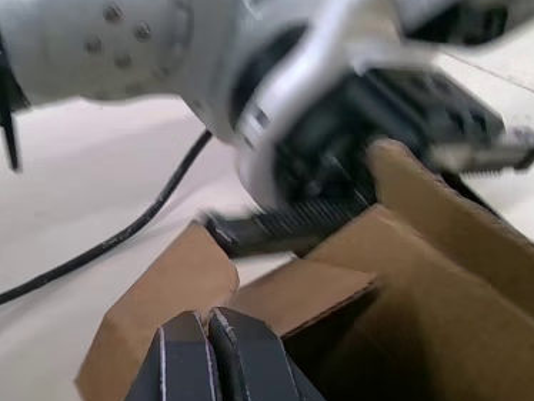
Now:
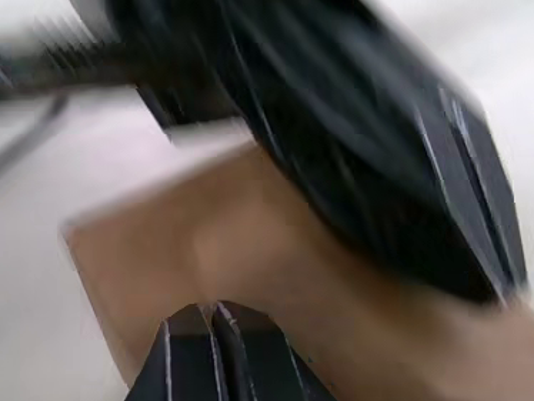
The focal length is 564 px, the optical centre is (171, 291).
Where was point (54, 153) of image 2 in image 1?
[96, 267]
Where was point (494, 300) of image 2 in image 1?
moved
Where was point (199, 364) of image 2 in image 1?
on the gripper
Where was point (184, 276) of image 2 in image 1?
out of view
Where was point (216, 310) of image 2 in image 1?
on the gripper
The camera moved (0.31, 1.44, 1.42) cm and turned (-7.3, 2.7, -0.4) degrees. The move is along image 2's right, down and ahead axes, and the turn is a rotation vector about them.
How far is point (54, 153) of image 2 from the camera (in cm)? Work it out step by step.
In image 1: (96, 267)
Lens distortion: small
Corrected for the turn = (96, 267) rotated by (7.3, -2.7, 0.4) degrees = (68, 193)
Shift in y = 193 - 153 = 40 px
Pixels from centre = 193 - 291 = -98 px
Depth = (focal length * move down - pixels from centre * move ahead) / shift = (564 * 1.44 - (-98) * 1.42) / 40 = (812.16 - (-139.16)) / 40 = 951.32 / 40 = 23.8 cm
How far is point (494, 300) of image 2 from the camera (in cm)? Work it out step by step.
In image 1: it moved, so can't triangulate
Depth: about 8.2 cm
